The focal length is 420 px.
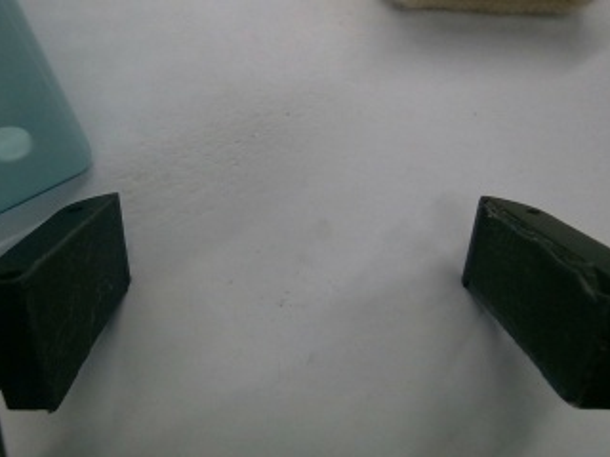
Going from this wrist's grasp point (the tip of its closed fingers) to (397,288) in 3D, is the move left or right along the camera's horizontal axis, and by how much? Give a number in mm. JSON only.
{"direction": "right", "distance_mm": 22}

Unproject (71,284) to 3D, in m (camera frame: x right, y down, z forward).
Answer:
(-0.041, 0.010, 0.068)

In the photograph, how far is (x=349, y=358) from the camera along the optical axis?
0.09 metres

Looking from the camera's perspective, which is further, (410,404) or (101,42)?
(101,42)

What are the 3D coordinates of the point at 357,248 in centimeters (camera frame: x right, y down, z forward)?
(1.3, 0.5, 10.7)

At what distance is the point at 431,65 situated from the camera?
14.0 cm

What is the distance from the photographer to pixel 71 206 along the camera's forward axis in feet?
0.27

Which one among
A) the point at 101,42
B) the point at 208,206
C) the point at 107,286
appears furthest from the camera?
the point at 101,42

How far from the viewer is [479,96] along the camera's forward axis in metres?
0.14

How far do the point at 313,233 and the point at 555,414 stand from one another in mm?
67

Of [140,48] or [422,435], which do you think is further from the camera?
[140,48]

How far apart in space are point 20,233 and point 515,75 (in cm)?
15.6

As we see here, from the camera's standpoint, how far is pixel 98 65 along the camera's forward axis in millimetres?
126

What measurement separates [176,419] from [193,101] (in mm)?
88

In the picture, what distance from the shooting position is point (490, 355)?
0.10 meters

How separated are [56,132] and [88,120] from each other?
2.9cm

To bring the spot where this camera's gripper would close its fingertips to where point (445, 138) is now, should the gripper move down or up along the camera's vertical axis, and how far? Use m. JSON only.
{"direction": "up", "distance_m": 0.029}

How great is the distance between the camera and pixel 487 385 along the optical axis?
0.10 meters

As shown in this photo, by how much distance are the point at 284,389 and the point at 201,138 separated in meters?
0.07

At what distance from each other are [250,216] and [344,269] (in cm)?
2.8

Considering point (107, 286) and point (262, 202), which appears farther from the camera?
point (262, 202)

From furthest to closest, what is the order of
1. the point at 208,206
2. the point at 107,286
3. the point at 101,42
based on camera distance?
the point at 101,42
the point at 208,206
the point at 107,286

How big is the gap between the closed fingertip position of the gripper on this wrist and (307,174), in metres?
0.02

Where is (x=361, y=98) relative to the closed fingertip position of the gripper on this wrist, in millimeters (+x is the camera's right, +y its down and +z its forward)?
(17, -43, 18)

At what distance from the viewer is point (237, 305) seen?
0.318 feet

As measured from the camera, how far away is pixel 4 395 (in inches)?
2.41

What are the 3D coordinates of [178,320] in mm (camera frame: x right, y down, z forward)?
(-30, 21, 94)
